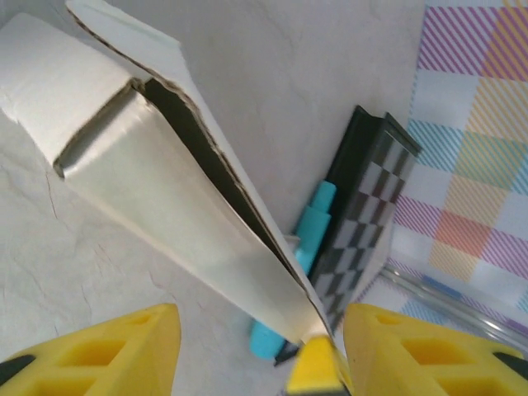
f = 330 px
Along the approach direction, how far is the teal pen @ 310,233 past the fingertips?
About 26.6 cm, forward only.
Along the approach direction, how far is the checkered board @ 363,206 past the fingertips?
About 31.8 cm, forward only.
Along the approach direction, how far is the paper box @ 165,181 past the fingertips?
About 0.8 cm, forward only.
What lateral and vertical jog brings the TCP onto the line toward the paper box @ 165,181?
You'd go 2.5 cm to the left and 4.0 cm up.
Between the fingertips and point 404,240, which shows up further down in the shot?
The fingertips are further down in the shot.
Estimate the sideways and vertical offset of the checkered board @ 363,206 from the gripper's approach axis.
To center the checkered board @ 363,206 on the tool axis, the gripper moves 14.0 cm to the right and 12.7 cm down.
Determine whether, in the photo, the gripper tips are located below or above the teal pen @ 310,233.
In the photo, the gripper tips are below the teal pen @ 310,233.
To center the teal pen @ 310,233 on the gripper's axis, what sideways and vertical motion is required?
The alignment correction needed for the teal pen @ 310,233 in the gripper's frame is 6.2 cm to the right and 13.7 cm down.
